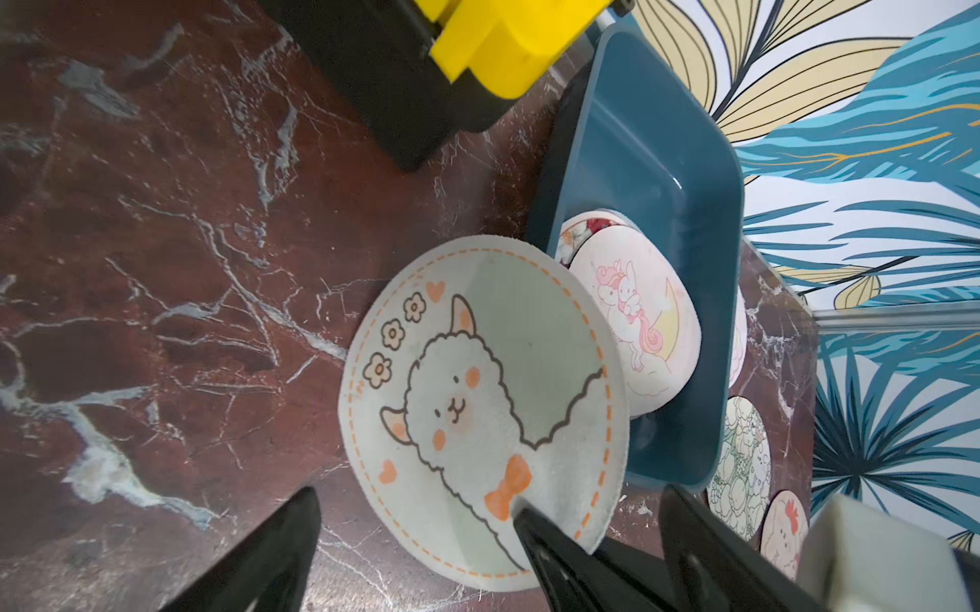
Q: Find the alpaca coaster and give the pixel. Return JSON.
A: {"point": [478, 381]}
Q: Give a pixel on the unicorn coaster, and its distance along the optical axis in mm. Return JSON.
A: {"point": [637, 317], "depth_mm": 346}
